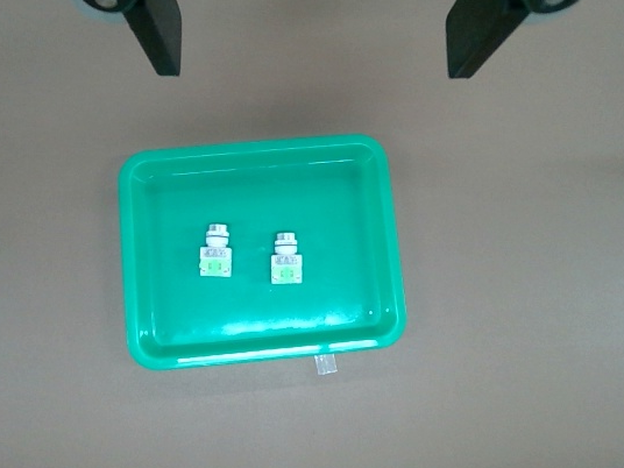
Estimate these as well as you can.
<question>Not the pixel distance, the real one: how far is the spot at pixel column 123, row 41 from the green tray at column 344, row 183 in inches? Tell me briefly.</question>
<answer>Estimated: 13.7 in.</answer>
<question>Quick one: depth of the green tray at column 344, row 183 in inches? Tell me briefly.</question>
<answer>Approximately 23.1 in.</answer>
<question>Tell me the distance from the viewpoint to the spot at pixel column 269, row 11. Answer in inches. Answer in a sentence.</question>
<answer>It's 23.8 in away.</answer>
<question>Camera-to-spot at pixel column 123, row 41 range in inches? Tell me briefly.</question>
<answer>Roughly 23.0 in.</answer>
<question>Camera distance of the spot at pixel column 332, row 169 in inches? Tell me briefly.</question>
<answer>About 23.2 in.</answer>
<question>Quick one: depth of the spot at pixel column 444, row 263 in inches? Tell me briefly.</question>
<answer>Approximately 23.1 in.</answer>
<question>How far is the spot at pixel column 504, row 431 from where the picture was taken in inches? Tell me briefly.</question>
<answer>22.3 in, roughly.</answer>
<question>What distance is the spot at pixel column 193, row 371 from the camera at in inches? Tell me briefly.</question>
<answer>Somewhere near 21.3 in.</answer>
